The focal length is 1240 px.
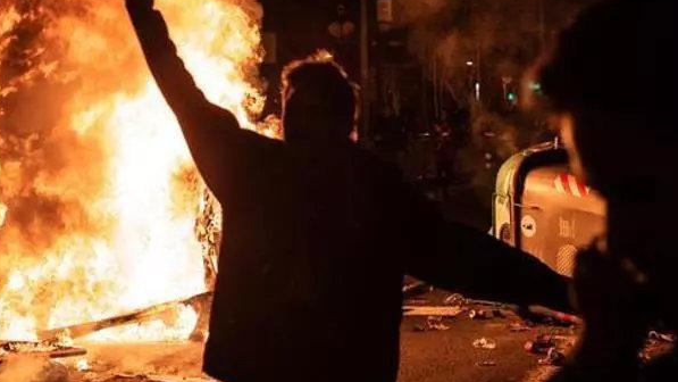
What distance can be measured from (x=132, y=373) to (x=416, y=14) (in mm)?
28199

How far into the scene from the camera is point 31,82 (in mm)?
10918

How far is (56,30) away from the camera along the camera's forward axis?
11.0m

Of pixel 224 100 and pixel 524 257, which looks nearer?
pixel 524 257

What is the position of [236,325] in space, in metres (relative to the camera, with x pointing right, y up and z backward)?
(-0.29, -0.38, -3.47)

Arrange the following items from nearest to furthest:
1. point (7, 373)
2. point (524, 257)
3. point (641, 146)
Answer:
point (641, 146), point (524, 257), point (7, 373)

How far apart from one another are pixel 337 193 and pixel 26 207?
7.81 m

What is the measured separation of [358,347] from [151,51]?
3.54ft

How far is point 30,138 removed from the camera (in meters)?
10.8

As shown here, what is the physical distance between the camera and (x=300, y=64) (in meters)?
3.77

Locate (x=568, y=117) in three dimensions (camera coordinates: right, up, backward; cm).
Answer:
(33, 11, -183)

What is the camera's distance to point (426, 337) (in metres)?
10.8

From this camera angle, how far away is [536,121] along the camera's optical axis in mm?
41109

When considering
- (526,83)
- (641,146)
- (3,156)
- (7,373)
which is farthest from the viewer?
(3,156)

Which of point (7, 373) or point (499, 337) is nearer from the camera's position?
point (7, 373)

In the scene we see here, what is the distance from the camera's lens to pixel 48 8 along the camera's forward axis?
11.0m

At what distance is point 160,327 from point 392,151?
1718 centimetres

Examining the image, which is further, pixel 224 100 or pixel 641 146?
pixel 224 100

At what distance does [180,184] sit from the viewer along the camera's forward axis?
1201 centimetres

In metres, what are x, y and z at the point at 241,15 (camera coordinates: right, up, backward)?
(-0.96, 1.72, -12.18)

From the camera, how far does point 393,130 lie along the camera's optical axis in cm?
2847

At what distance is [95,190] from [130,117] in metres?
0.80

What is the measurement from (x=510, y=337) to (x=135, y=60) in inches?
166
